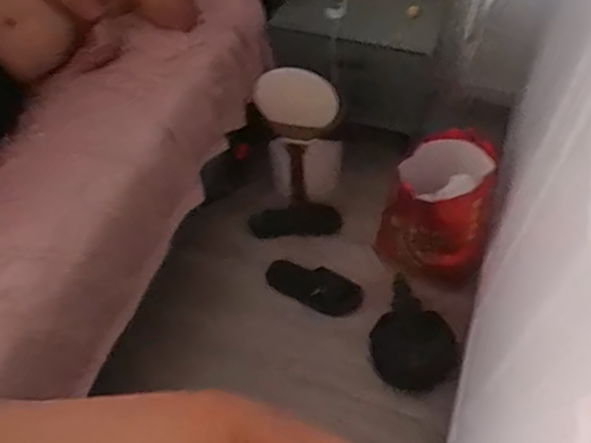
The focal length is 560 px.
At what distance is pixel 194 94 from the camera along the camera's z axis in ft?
4.632

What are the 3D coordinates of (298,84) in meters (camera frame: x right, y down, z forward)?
(0.007, -0.346, 1.411)

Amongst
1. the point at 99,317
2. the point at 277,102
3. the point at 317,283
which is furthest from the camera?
the point at 317,283

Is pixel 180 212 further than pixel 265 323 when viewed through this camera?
No

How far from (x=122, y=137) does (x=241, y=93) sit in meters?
0.363

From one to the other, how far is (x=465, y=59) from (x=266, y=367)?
3.347 ft

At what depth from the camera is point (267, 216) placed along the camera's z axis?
5.862ft

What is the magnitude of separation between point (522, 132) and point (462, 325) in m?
0.524

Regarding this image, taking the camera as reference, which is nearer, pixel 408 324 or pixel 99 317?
pixel 99 317

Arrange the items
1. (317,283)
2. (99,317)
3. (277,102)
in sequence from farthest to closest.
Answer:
(317,283)
(277,102)
(99,317)

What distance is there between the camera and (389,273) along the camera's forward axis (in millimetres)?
1559

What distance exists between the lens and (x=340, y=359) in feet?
5.222

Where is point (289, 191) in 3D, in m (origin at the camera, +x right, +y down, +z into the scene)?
(-0.017, -0.091, 1.709)

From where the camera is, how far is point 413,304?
5.007 feet

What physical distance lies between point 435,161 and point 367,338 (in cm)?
53.1

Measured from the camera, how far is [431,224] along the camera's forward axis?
4.682ft

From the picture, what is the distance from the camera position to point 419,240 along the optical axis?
1.471m

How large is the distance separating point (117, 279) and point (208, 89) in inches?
21.85

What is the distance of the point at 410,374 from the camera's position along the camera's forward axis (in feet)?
4.924

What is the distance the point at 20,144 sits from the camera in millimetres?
1215

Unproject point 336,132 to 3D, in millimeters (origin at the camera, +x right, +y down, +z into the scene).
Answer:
(123, -267, 1683)

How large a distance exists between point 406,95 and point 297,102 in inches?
17.30

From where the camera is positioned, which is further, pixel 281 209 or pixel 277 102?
pixel 281 209
